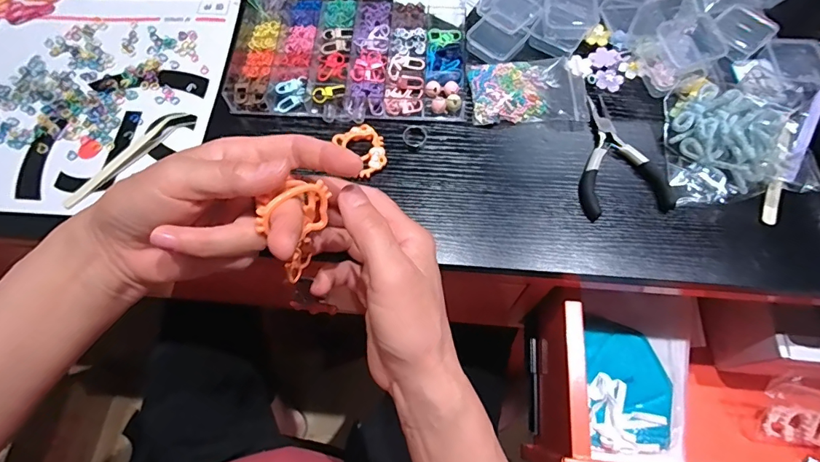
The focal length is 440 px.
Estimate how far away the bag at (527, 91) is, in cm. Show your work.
Edge pixels: (471, 98), (585, 88)
Physical span parallel to the image plane ≈ 10.1 cm
Span in pixels = √((585 - 471)² + (98 - 88)²) = 114 px
Distance = focal length · physical span / span in pixels = 440 · 10.1 / 114 = 39.0 cm
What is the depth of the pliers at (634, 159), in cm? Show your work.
Edge pixels: (591, 98), (591, 222)
Physical span parallel to the image plane ≈ 10.2 cm
Span in pixels = 222 - 98 = 124 px
Distance = focal length · physical span / span in pixels = 440 · 10.2 / 124 = 36.2 cm
